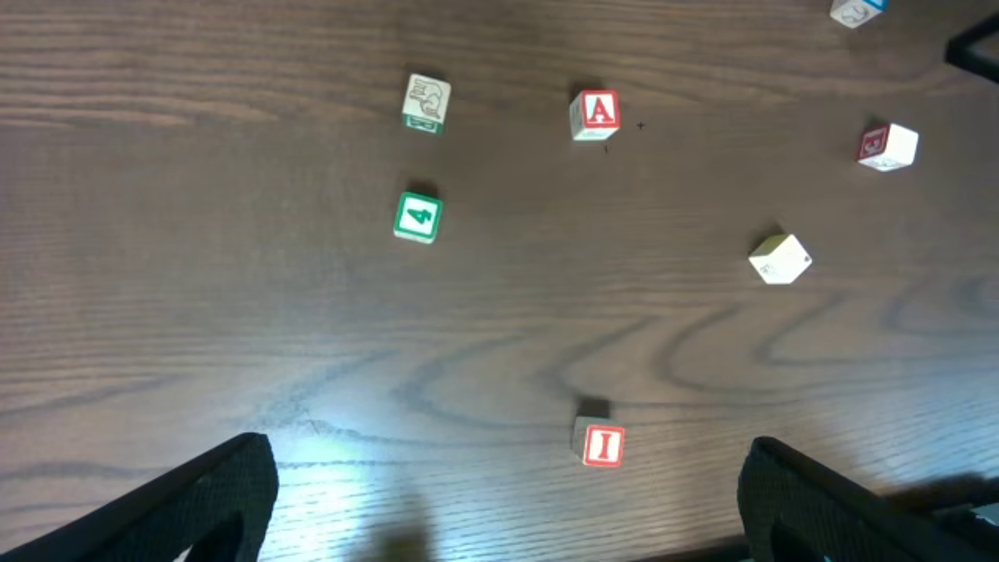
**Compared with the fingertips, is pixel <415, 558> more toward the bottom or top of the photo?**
bottom

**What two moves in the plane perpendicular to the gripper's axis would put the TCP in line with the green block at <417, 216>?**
left 6.1 cm; down 4.6 cm

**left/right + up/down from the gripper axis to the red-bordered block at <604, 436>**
right 7.7 cm; down 20.2 cm

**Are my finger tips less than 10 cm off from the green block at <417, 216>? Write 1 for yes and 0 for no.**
0

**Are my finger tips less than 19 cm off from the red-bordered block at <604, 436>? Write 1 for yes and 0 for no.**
0

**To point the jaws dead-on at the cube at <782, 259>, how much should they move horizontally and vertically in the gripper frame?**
right 23.1 cm; down 9.6 cm

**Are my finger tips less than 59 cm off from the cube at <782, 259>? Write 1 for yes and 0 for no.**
1

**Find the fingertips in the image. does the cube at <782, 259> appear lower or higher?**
higher

